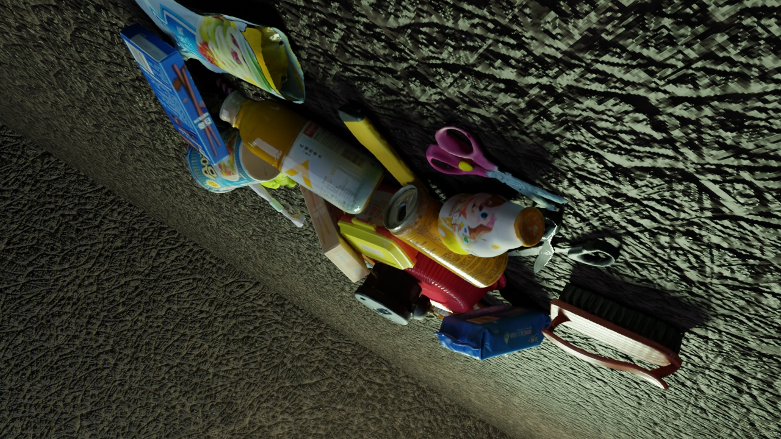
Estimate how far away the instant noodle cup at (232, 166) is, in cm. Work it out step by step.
Edge pixels: (185, 155), (279, 174)
Physical size across the line of sight ≈ 12.7 cm
Apparent size = √((279 - 185)² + (174 - 155)²) = 96 px
Focal length ≈ 560 px
Distance = focal length · physical size / apparent size = 560 · 12.7 / 96 = 74.1 cm
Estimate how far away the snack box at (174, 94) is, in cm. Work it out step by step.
Edge pixels: (136, 24), (219, 163)
Physical size across the line of sight ≈ 18.6 cm
Apparent size = √((219 - 136)² + (163 - 24)²) = 162 px
Distance = focal length · physical size / apparent size = 560 · 18.6 / 162 = 64.3 cm
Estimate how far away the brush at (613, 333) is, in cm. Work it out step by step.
Edge pixels: (550, 308), (681, 362)
Physical size across the line of sight ≈ 16.0 cm
Apparent size = √((681 - 550)² + (362 - 308)²) = 142 px
Distance = focal length · physical size / apparent size = 560 · 16.0 / 142 = 63.1 cm
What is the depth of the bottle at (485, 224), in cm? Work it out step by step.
Edge pixels: (438, 218), (544, 233)
Physical size across the line of sight ≈ 10.2 cm
Apparent size = √((544 - 438)² + (233 - 218)²) = 107 px
Distance = focal length · physical size / apparent size = 560 · 10.2 / 107 = 53.4 cm
